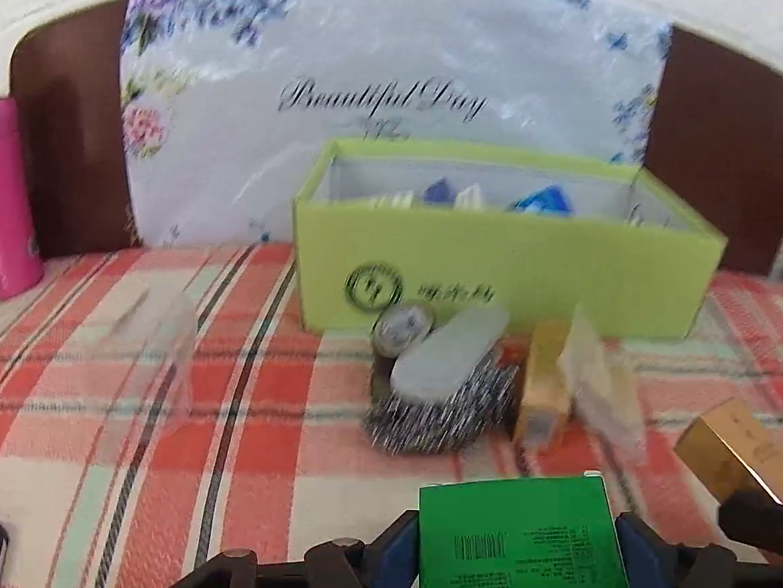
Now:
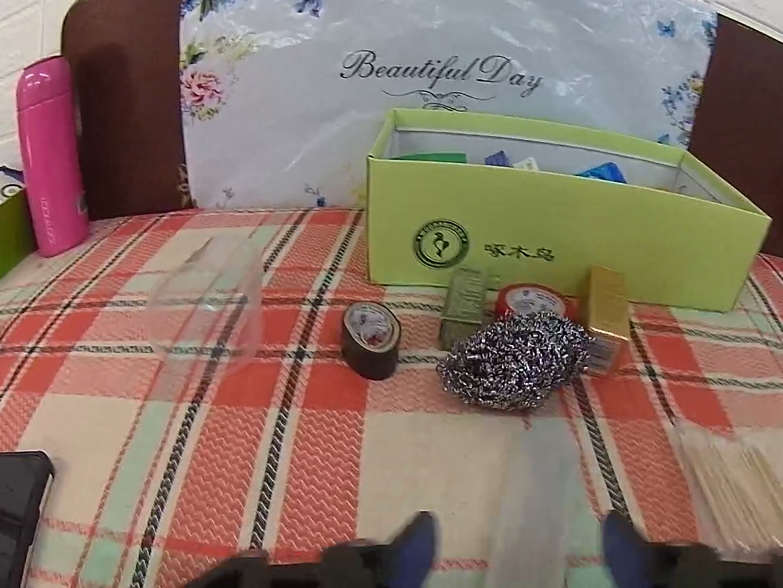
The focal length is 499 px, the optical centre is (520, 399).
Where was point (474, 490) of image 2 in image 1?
hidden
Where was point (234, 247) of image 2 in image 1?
[174, 295]
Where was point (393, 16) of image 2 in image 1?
[331, 42]
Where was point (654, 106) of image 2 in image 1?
[605, 124]
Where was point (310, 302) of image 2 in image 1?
[245, 354]
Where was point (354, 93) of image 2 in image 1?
[294, 124]
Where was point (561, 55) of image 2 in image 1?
[505, 74]
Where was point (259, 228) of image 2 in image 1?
[201, 269]
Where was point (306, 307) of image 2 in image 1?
[241, 360]
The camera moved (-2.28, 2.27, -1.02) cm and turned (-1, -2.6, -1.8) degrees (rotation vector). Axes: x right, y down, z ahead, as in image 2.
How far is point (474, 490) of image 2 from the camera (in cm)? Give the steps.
Match in image 1: hidden, so can't triangulate
Depth by eye ≈ 21.1 cm
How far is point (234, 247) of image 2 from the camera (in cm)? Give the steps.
Match in image 1: (174, 295)
Lens distortion: too large to triangulate
Depth by eye ≈ 32.4 cm
